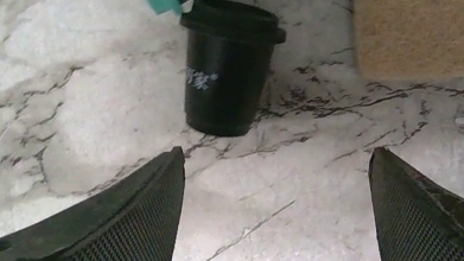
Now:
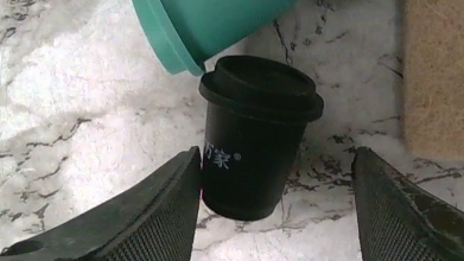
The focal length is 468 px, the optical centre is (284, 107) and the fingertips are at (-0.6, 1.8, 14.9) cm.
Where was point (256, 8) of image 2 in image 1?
out of view
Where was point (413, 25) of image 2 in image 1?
out of view
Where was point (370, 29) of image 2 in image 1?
out of view
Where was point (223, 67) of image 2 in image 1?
[200, 3]
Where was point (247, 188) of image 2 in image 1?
[226, 106]
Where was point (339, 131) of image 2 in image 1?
[303, 63]
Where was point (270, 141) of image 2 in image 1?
[244, 62]
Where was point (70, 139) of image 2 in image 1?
[64, 86]
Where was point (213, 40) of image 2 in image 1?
out of view
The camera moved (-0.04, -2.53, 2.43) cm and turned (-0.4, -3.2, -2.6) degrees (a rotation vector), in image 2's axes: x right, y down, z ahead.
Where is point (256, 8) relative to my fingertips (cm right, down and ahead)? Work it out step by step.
Match in image 1: out of view, so can't triangulate
Depth by eye ~ 13.0 cm
Right of the camera = (x - centre x) * depth / focal length = (256 - 284) * 13.0 / 468 = -0.8 cm
Down from the camera = (y - centre y) * depth / focal length = (8 - 107) * 13.0 / 468 = -2.8 cm
From the fingertips = (right, down, depth) - fingertips = (-0.8, -2.8, 13.0) - (-0.6, 1.8, 14.9) = (-0.2, -4.6, -1.9) cm
Would closing now pinch that exact spot? no
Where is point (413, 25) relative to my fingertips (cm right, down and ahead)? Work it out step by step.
Match in image 1: out of view, so can't triangulate
Depth by eye ~ 14.0 cm
Right of the camera = (x - centre x) * depth / focal length = (413 - 284) * 14.0 / 468 = 3.9 cm
Down from the camera = (y - centre y) * depth / focal length = (25 - 107) * 14.0 / 468 = -2.5 cm
From the fingertips = (right, down, depth) - fingertips = (3.9, -2.5, 14.0) - (-0.6, 1.8, 14.9) = (4.5, -4.3, -0.9) cm
Would closing now pinch that exact spot? no
